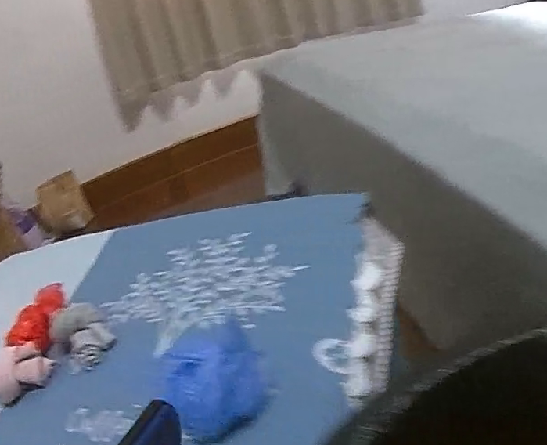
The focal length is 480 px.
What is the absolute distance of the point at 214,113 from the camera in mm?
2328

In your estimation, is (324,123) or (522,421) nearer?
(522,421)

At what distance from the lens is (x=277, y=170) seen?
1846 mm

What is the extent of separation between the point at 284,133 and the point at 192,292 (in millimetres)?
1304

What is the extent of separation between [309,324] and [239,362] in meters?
0.094

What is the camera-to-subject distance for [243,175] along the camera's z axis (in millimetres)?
2202

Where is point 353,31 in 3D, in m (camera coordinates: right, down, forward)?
(0.355, -0.940, 2.213)

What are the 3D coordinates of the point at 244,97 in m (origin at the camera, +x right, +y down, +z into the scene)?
(-0.157, -0.612, 2.327)

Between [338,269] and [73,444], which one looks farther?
[338,269]

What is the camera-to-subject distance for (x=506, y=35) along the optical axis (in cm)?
130.6

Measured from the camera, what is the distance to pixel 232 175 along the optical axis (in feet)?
7.385

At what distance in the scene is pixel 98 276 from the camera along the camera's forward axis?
1.741 ft

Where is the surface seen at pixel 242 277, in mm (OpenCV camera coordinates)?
(-28, 50, 440)

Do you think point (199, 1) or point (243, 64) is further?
point (243, 64)

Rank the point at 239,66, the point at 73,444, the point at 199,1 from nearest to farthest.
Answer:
the point at 73,444 → the point at 199,1 → the point at 239,66

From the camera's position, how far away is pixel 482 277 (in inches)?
24.23

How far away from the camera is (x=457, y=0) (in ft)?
7.714

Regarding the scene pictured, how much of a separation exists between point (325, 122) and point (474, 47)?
0.500 meters

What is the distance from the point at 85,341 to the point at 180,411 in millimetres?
162

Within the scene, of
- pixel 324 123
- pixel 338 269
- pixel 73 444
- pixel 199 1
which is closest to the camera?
pixel 73 444

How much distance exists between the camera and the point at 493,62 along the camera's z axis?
3.427ft

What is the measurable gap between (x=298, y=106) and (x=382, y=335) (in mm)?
1099

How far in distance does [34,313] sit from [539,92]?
879mm
